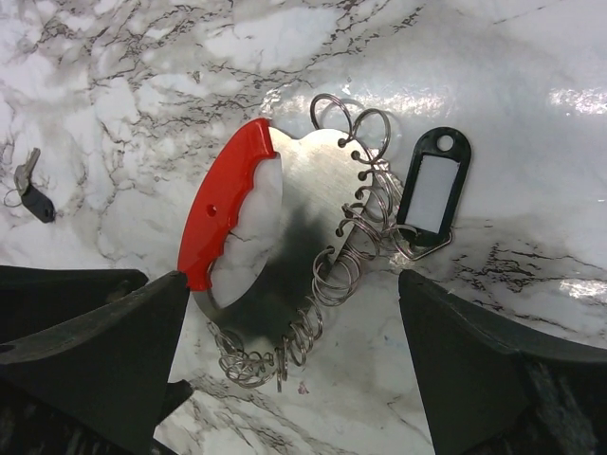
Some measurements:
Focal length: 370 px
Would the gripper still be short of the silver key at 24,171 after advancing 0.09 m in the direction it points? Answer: Yes
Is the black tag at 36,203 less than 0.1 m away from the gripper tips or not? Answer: No
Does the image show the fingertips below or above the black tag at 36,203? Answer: Below
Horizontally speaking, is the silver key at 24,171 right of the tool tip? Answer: No
